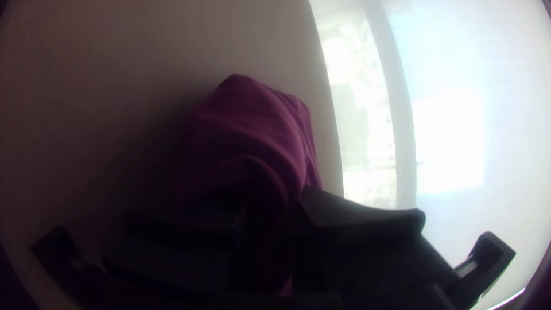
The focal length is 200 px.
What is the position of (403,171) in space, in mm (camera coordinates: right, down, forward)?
(310, 97, 403)

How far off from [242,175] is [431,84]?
0.494m

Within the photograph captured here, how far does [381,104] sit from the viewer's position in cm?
42.0

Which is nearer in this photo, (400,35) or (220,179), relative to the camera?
(220,179)

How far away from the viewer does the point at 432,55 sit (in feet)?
1.118

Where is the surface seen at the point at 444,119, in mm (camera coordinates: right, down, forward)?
(400, -29, 341)

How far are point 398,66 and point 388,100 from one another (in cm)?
9.0

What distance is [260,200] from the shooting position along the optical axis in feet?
0.223

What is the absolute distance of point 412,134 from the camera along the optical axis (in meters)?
0.387

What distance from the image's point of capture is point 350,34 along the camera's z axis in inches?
16.98

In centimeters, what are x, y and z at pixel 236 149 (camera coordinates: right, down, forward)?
(-1.5, 0.7, 7.2)

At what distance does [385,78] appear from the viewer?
1.348 ft

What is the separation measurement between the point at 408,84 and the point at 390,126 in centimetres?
11.3

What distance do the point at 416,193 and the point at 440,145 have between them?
0.133 metres

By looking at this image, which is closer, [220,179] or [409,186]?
[220,179]

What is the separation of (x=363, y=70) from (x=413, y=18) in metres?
0.215

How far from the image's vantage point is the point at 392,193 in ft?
1.366

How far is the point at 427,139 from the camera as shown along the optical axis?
367 millimetres

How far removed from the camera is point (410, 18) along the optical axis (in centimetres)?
35.5

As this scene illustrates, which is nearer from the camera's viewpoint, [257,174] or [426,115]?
[257,174]

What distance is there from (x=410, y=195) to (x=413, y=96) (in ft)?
0.804
